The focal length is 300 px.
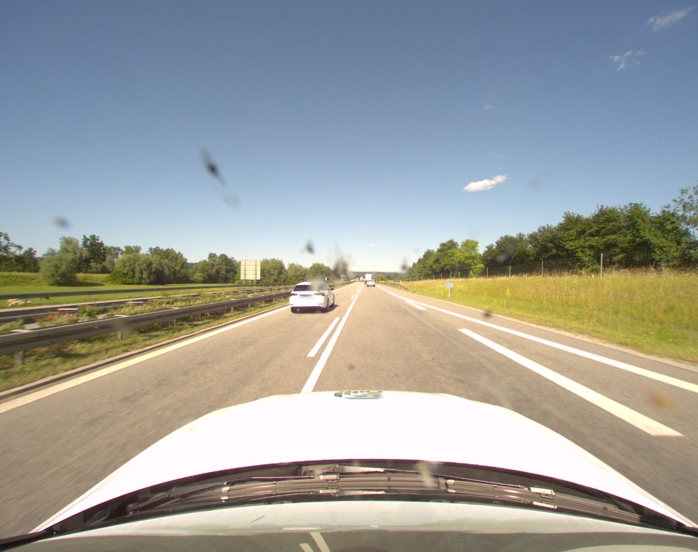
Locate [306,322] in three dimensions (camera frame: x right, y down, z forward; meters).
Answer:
(-1.54, 1.68, 10.90)

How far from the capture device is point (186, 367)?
5.36 m

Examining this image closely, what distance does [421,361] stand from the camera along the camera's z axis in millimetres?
5467

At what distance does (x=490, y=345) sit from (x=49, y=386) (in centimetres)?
801

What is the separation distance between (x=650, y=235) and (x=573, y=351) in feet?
138

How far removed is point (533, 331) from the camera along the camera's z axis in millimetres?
8152

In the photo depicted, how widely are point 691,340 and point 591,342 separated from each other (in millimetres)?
3143

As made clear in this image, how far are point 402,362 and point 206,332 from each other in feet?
21.2

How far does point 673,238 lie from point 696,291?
1421 inches

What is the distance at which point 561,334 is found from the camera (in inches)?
306

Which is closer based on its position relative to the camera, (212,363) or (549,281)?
(212,363)

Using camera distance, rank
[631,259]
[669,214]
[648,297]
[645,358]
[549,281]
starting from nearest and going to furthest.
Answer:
1. [645,358]
2. [648,297]
3. [549,281]
4. [669,214]
5. [631,259]

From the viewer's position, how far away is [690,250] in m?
31.8

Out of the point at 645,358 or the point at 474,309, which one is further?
the point at 474,309

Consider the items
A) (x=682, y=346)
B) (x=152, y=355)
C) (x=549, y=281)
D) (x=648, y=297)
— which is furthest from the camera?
(x=549, y=281)

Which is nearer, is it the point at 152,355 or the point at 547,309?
the point at 152,355

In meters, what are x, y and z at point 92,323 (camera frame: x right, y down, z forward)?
(-5.09, 0.94, 6.00)

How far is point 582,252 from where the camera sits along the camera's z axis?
43.2m

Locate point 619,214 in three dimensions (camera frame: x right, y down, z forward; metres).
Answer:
(36.86, -8.28, 39.90)

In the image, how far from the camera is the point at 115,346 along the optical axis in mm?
6534

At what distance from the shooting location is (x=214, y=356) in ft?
20.3

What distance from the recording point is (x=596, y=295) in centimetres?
1303

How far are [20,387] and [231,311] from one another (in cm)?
890
